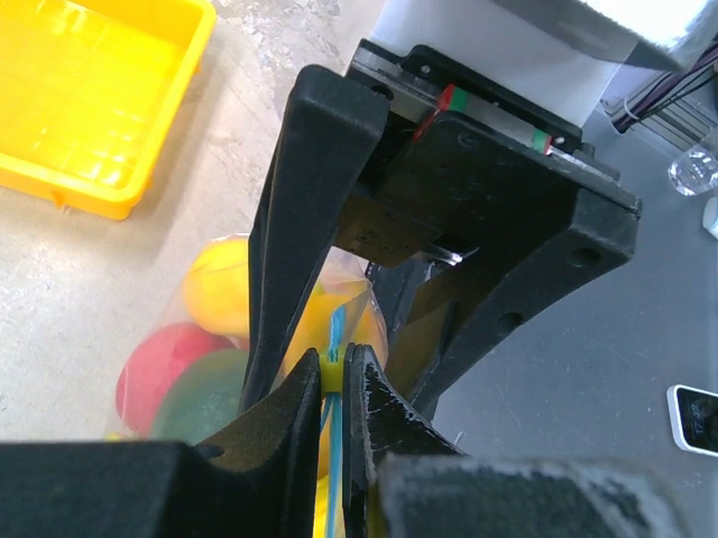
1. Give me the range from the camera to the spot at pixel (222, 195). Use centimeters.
47.5 centimeters
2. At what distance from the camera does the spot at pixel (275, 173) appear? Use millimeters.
121 millimeters
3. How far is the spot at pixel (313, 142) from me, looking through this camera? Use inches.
4.4 inches
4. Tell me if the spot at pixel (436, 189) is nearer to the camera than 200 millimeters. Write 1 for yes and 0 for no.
1
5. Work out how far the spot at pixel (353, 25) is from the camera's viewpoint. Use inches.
25.3 inches
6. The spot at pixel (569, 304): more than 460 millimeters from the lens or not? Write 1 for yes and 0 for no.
1
